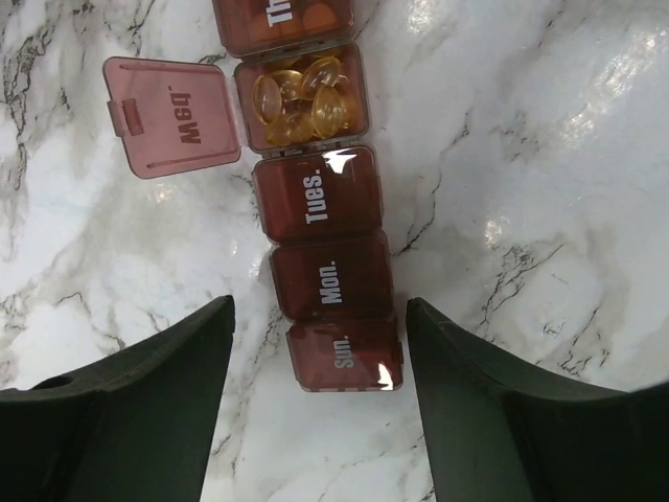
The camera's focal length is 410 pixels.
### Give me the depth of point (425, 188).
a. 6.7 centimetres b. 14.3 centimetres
b

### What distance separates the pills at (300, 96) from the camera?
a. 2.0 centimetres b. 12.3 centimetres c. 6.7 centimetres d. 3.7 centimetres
b

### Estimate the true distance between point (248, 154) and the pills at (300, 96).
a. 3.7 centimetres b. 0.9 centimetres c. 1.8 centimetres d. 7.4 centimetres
a

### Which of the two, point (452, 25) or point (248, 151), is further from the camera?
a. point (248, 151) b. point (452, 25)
a

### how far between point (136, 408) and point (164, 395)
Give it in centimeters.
1.3 centimetres

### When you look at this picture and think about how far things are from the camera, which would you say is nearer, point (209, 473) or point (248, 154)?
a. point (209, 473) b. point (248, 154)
b

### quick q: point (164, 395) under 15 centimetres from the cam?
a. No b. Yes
b

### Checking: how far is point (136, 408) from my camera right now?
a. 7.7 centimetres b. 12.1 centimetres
a

